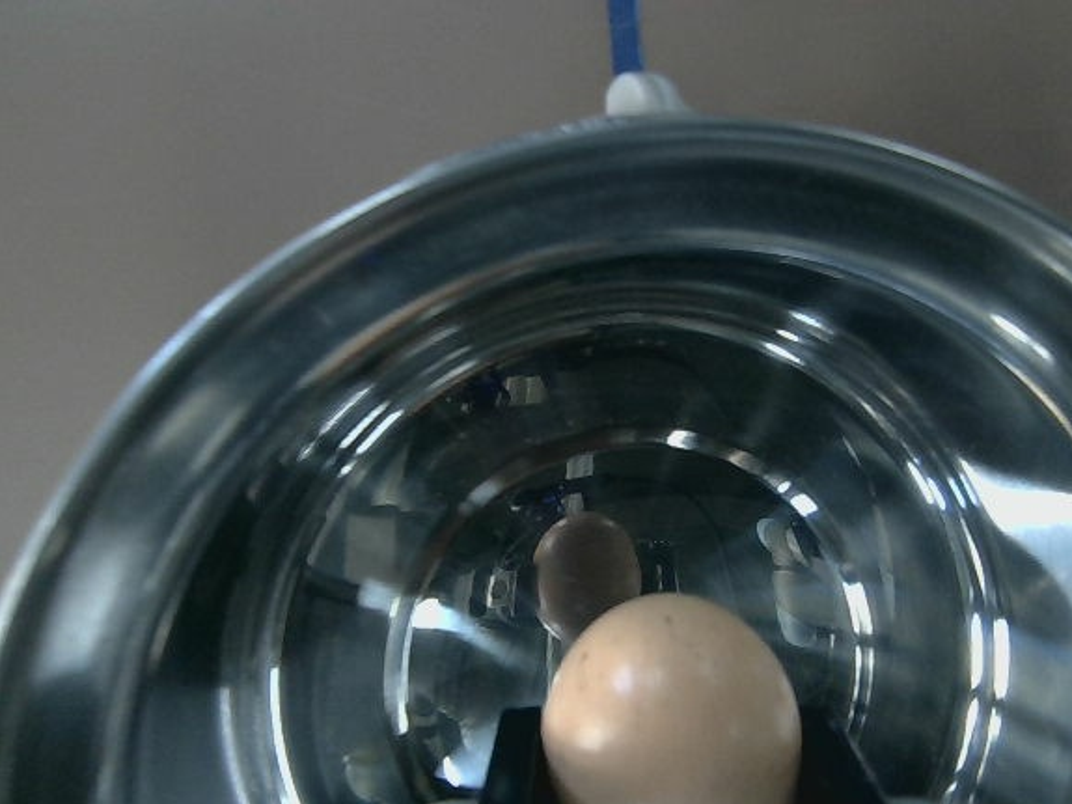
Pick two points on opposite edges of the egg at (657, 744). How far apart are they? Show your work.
Actual span ≈ 4.2 cm
Edge pixels: (543, 744), (800, 744)
Span in pixels = 800 - 543 = 257 px
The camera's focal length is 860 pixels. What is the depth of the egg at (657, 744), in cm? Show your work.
Depth = focal length * actual span / span in pixels = 860 * 4.2 / 257 = 14.1 cm
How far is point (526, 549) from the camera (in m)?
0.231
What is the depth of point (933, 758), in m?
0.235
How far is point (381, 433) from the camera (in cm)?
19.5
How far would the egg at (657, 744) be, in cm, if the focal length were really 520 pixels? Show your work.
Depth = focal length * actual span / span in pixels = 520 * 4.2 / 257 = 8.5 cm
